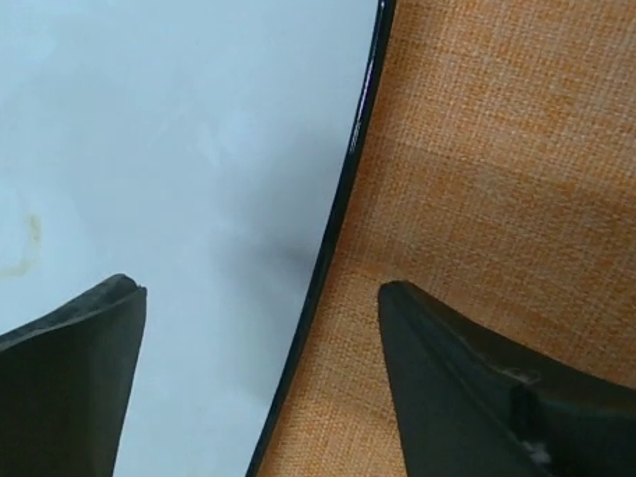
Input: With the point at [579, 63] as zero, what's the depth of the point at [193, 334]? Tell me briefly.
Output: The gap is 6.7 cm.
Input: Find the depth of the point at [359, 324]. Tell me briefly.
Output: Roughly 18.0 cm.
Input: please estimate depth for the point at [102, 396]
Tell me briefly.
Output: 11.3 cm or so.
Input: What's the camera depth reading for the point at [455, 359]? Tell me briefly.
Output: 9.5 cm from the camera.
Input: Compute the depth of the point at [387, 251] in camera coordinates. Tell me briefly.
Output: About 16.8 cm from the camera.
Input: Find the depth of the point at [208, 18]. Tell me briefly.
Output: Approximately 16.5 cm.
Input: Report the point-to-point distance between the point at [208, 18] and the point at [455, 359]. Tell me briefly.
Output: It comes to 12.5 cm.
Input: Checking: how far is the point at [387, 251] from the point at [102, 396]? Tell me briefly.
Output: I get 9.1 cm.
